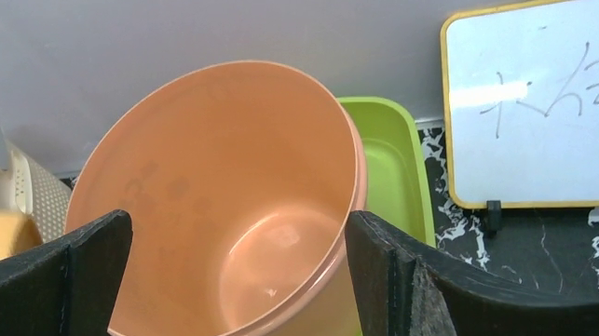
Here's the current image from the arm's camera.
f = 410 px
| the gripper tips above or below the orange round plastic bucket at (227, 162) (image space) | Below. |
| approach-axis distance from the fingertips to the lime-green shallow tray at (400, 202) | 20.2 cm. |
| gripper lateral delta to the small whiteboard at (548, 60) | Right 30.6 cm. |
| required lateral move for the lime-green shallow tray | Right. |
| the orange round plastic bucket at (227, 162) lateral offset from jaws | Left 2.3 cm. |
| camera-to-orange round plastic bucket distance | 44.7 cm. |
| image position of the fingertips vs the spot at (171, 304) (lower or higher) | Higher. |
